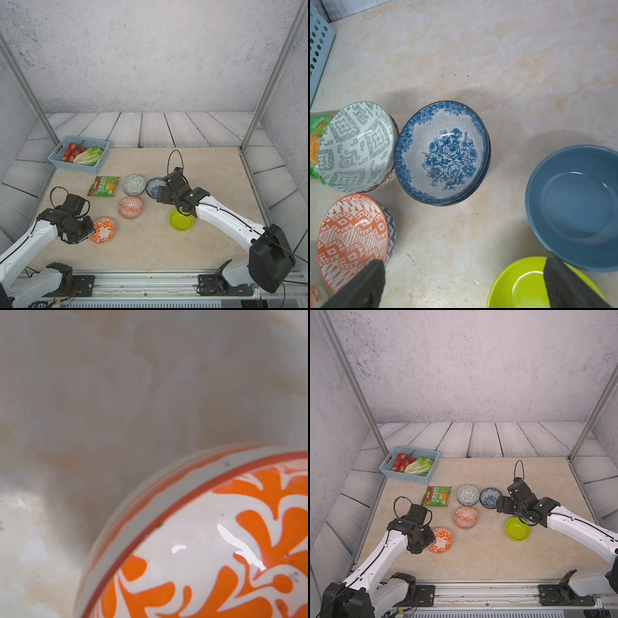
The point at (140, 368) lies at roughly 12.8 cm from the camera.
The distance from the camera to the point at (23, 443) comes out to 12.1 cm.
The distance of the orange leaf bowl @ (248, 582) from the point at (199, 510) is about 3.8 cm.
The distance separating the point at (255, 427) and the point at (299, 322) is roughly 4.2 cm.
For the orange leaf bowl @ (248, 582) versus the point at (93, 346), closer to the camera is the point at (93, 346).
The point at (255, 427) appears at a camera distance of 15.8 cm.
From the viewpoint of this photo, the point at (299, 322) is 14.7 cm away.
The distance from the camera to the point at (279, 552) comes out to 15.3 cm.
